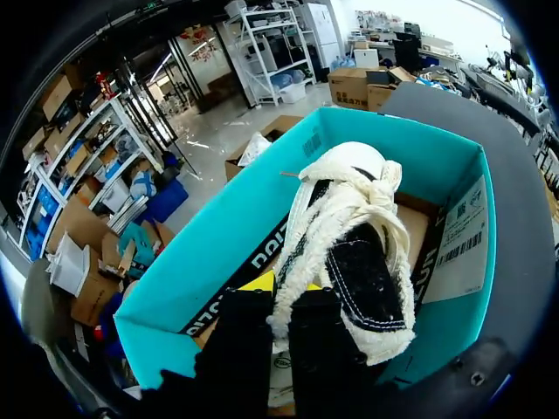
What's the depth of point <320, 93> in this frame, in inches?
About 104.5 in.

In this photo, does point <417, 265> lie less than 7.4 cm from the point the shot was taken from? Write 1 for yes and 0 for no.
0

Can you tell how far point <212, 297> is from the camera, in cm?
Roughly 17.3 cm.

